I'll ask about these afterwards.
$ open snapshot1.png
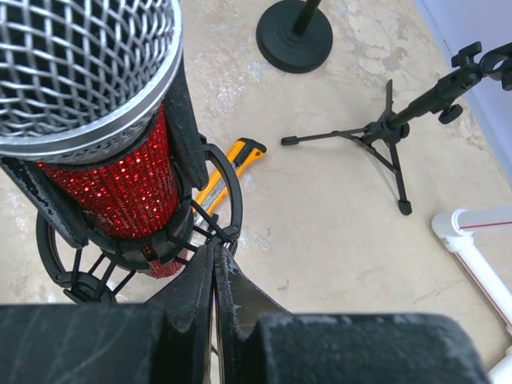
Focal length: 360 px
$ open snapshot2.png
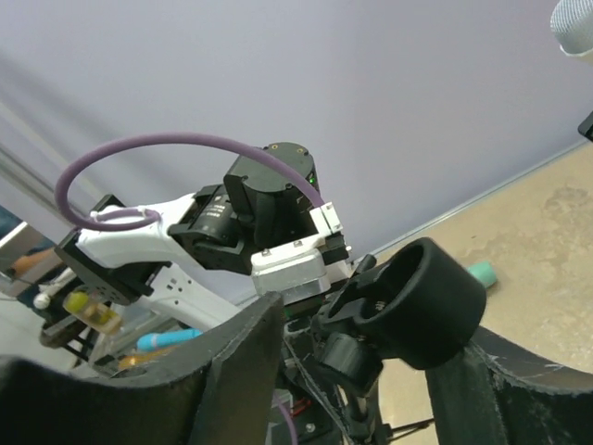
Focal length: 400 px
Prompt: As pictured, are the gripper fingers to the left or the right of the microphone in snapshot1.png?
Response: right

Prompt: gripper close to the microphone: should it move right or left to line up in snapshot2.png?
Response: right

